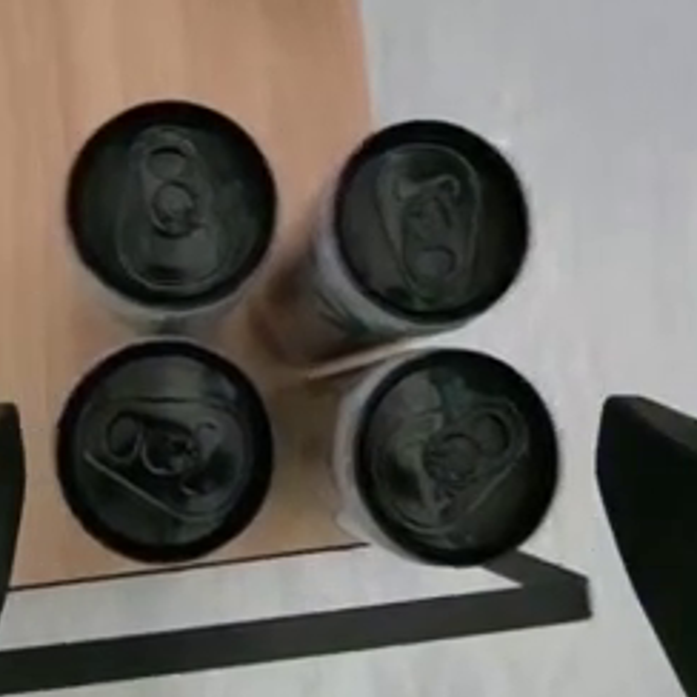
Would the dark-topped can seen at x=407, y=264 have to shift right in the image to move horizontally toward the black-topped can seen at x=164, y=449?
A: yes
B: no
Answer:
B
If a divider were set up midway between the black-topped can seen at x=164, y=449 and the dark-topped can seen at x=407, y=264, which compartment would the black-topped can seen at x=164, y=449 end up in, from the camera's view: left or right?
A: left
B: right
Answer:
A
